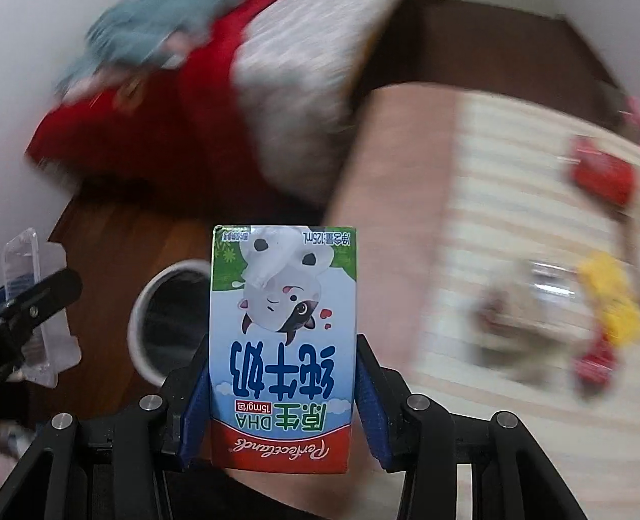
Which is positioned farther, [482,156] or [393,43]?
[393,43]

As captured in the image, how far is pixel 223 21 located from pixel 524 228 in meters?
0.916

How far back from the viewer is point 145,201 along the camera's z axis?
3.836 ft

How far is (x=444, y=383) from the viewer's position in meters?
0.252

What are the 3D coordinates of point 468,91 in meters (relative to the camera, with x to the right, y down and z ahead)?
(0.246, -0.265, 0.408)

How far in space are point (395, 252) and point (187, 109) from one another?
549 millimetres

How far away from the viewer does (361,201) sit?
358mm

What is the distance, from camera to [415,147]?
0.378 m

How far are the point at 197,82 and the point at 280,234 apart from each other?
0.617 m

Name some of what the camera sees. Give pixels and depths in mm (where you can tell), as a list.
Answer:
- red can (602, 170)
- striped cloth (513, 161): 335 mm
- yellow box (610, 302)
- tray (57, 340)
- milk carton (283, 343): 95 mm

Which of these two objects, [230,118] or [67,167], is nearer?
[230,118]

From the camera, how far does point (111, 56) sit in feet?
1.641

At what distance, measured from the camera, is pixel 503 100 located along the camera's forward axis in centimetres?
38.5

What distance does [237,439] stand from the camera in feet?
0.289

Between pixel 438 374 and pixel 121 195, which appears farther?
pixel 121 195

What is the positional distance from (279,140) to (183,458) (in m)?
0.610

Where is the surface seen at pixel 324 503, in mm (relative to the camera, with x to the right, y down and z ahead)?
(11, 222, 223)

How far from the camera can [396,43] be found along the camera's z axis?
129.3 centimetres
